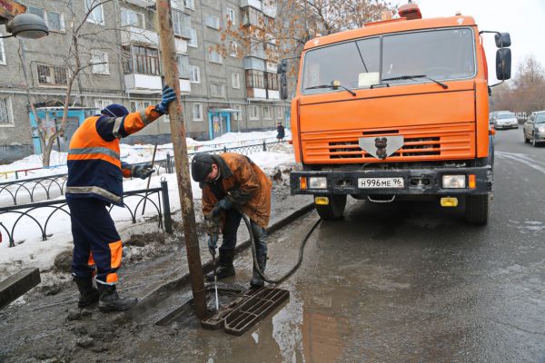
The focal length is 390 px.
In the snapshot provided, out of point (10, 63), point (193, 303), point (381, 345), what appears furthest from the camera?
point (10, 63)

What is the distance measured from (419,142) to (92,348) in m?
3.68

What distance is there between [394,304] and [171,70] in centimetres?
263

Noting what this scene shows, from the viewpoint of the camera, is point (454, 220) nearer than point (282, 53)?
Yes

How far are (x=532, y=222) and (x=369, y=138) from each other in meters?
2.81

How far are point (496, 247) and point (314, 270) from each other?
2.15 metres

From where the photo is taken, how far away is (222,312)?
327 cm

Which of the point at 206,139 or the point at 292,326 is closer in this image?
the point at 292,326

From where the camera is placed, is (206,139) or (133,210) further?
(206,139)

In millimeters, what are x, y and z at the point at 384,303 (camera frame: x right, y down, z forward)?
(956, 1041, 3328)

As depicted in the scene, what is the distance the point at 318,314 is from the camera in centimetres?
321

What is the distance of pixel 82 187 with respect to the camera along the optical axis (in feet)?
10.5

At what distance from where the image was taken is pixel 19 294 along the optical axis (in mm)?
2689

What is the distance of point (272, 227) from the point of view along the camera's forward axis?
18.7 feet

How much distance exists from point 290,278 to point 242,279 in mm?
511

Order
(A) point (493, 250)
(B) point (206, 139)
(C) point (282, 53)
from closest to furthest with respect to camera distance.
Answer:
(A) point (493, 250) → (C) point (282, 53) → (B) point (206, 139)

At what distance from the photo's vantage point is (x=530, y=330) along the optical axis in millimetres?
2742

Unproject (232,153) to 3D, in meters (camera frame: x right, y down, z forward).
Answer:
(-0.38, -0.26, 3.66)

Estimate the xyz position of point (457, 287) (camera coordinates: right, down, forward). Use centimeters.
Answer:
(168, 96, 354)

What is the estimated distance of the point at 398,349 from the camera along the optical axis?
104 inches

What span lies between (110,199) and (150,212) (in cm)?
287

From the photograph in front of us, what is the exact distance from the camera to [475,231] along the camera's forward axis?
509cm

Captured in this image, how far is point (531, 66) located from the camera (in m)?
56.6
